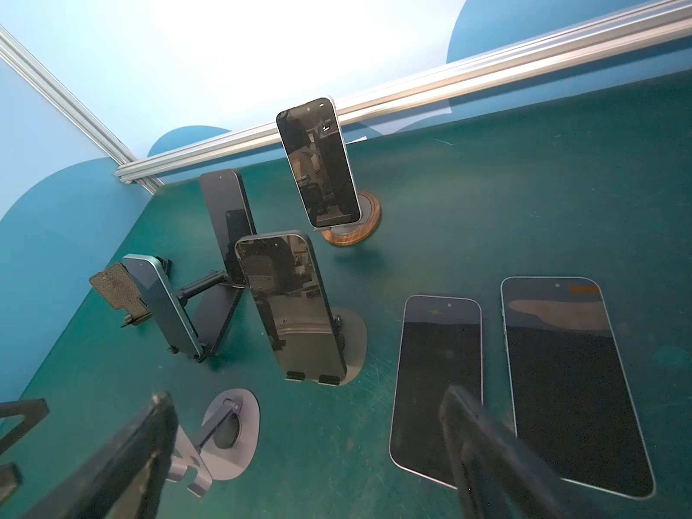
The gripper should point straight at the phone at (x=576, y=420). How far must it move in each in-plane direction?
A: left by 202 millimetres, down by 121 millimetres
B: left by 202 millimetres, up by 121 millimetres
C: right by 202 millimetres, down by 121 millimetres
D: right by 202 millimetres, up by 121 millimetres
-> C
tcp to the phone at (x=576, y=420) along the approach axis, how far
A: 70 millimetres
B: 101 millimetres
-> A
